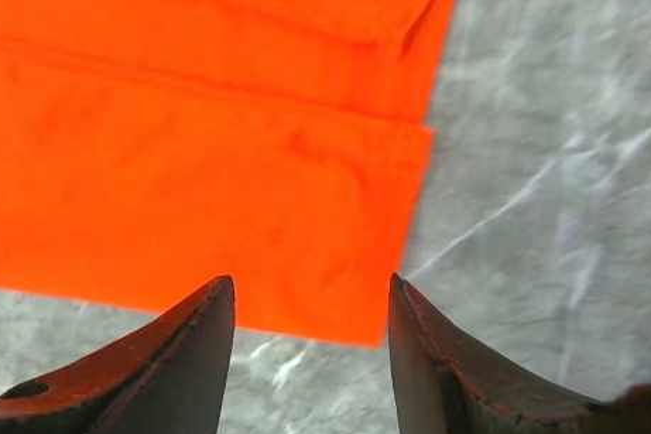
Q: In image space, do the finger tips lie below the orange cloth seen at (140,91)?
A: yes
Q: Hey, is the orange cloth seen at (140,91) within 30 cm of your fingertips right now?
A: yes
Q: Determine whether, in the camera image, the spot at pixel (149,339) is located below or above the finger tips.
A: below
